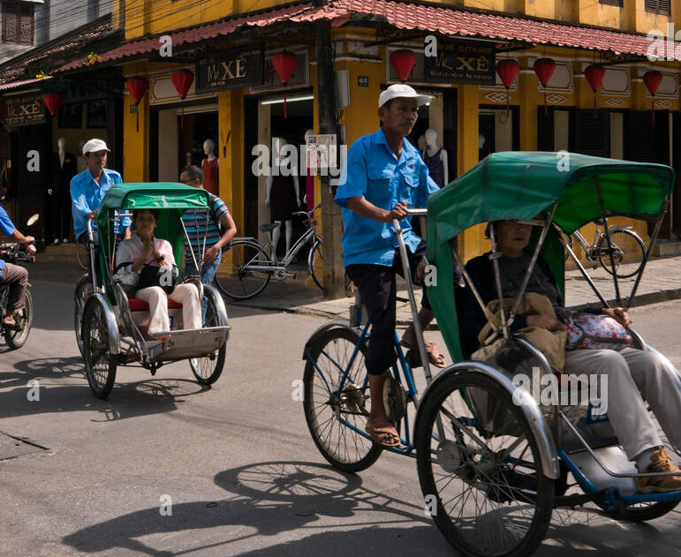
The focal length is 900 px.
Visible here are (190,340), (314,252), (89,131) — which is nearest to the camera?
(190,340)

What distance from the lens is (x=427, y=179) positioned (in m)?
5.19

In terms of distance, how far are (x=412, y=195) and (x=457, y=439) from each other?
64.7 inches

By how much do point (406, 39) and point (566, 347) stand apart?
10040 mm

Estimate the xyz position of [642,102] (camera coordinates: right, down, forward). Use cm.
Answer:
(619, -361, 1846)

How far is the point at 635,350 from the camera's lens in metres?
3.98

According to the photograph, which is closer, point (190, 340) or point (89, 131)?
point (190, 340)

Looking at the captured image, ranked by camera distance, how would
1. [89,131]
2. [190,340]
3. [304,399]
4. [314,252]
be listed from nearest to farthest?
[304,399] → [190,340] → [314,252] → [89,131]

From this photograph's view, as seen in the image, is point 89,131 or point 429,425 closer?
point 429,425

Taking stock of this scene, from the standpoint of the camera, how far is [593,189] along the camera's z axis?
4.42 meters

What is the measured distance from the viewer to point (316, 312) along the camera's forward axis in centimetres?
1192

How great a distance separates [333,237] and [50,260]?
8.75 meters

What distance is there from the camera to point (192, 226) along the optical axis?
335 inches

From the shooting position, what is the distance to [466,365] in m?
3.86

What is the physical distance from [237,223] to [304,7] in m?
4.03

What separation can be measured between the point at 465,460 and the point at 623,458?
25.5 inches

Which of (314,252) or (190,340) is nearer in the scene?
(190,340)

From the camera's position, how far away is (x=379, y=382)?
4824 millimetres

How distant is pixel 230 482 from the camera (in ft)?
16.6

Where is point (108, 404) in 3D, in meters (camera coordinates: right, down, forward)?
(-1.81, 0.98, 7.00)

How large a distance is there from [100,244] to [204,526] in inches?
159

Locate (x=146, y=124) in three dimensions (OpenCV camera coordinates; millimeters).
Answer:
(-3879, -3060, 17551)

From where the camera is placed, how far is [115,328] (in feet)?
22.3
